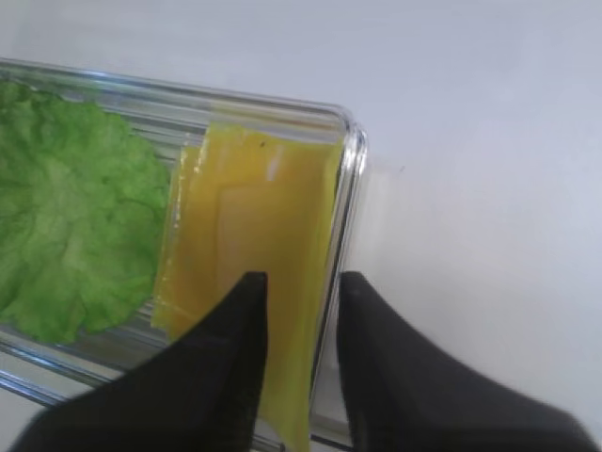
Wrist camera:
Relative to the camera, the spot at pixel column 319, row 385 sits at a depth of 8.7 in.
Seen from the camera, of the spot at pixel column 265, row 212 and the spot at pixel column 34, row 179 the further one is the spot at pixel column 34, row 179.
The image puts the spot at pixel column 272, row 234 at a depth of 7.1 in.
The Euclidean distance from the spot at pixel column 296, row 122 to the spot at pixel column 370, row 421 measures 5.7 in.
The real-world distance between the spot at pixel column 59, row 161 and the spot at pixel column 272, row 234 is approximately 4.9 in.
